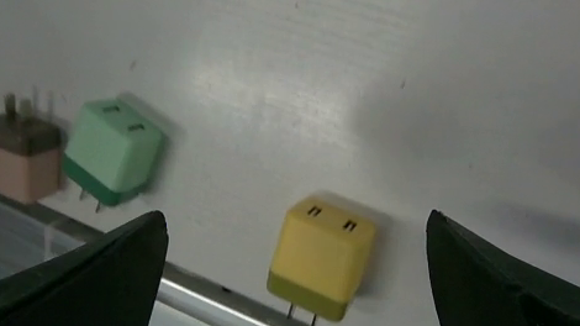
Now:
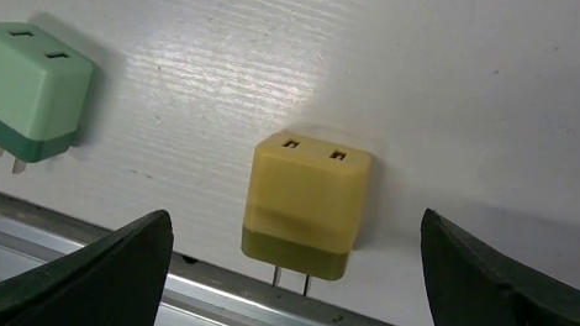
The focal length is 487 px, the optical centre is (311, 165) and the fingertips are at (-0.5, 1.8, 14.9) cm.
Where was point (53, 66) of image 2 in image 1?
[133, 136]
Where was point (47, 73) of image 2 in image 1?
[128, 142]
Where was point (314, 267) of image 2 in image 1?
[321, 308]
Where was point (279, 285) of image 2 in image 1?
[293, 318]
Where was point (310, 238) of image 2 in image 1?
[320, 286]
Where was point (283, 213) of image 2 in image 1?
[301, 264]
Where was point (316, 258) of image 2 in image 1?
[323, 302]
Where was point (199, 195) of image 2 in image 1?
[237, 241]
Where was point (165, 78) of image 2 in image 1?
[217, 149]
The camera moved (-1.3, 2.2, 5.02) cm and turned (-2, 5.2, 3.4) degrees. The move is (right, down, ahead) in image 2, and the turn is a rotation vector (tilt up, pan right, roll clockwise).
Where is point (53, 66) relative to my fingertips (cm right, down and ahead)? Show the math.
In image 1: (133, 136)
Lens distortion: small
With the camera's turn undone = (133, 136) rotated by (2, -5.2, -3.4) degrees = (79, 130)
Parallax in y = 130 - 66 = 64 px
Pixels from centre = 130 - 165 = -35 px
Depth = (focal length · move down - pixels from centre · move ahead) / parallax = (487 · 2.2 - (-35) · 5.02) / 64 = (1071.4 - (-175.7)) / 64 = 1247.1 / 64 = 19.5 cm
Right of the camera = (x - centre x) · depth / focal length = (53 - 311) · 19.5 / 487 = -10.3 cm
Down from the camera = (y - centre y) · depth / focal length = (66 - 165) · 19.5 / 487 = -4.0 cm
Offset = (right, down, depth) - fingertips = (-10.3, -4.0, 19.5) - (-0.5, 1.8, 14.9) = (-9.8, -5.8, 4.6) cm
Between the fingers? no
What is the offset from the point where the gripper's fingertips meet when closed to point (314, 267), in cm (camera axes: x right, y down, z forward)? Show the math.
In image 1: (321, 308)
Lens distortion: small
With the camera's turn undone = (321, 308) rotated by (2, -5.2, -3.4) degrees = (285, 290)
Parallax in x = 285 - 314 = -29 px
Pixels from centre = 285 - 311 = -26 px
Depth = (focal length · move right - pixels from centre · move ahead) / parallax = (487 · (-1.3) - (-26) · 5.02) / (-29) = (-633.1 - (-130.52)) / (-29) = -502.58 / (-29) = 17.3 cm
Right of the camera = (x - centre x) · depth / focal length = (314 - 311) · 17.3 / 487 = 0.1 cm
Down from the camera = (y - centre y) · depth / focal length = (267 - 165) · 17.3 / 487 = 3.6 cm
Offset = (right, down, depth) - fingertips = (0.1, 3.6, 17.3) - (-0.5, 1.8, 14.9) = (0.6, 1.8, 2.4) cm
Between the fingers? no
